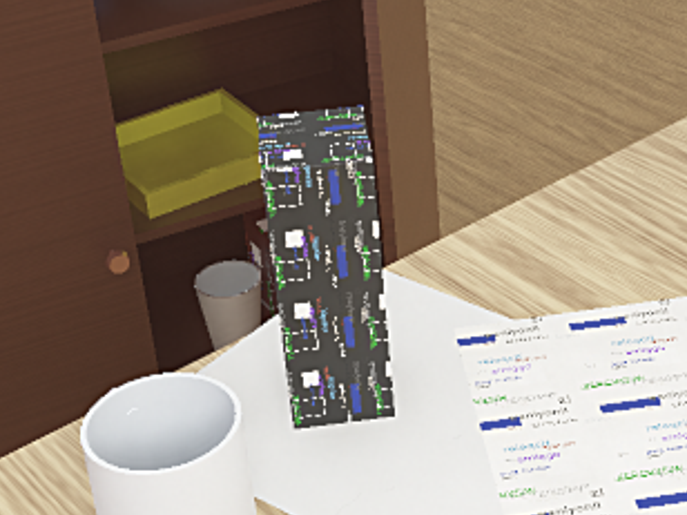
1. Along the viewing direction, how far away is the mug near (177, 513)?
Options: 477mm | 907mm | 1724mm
907mm
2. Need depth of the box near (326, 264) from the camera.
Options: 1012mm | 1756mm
1012mm
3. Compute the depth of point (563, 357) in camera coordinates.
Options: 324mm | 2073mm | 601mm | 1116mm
1116mm
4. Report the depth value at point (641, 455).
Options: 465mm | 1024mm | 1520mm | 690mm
1024mm
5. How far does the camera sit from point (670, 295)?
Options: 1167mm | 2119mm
1167mm
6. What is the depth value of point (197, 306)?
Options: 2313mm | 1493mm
2313mm
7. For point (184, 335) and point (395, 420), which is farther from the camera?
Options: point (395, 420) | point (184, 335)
point (184, 335)
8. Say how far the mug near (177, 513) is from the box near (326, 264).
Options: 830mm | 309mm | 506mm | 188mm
188mm
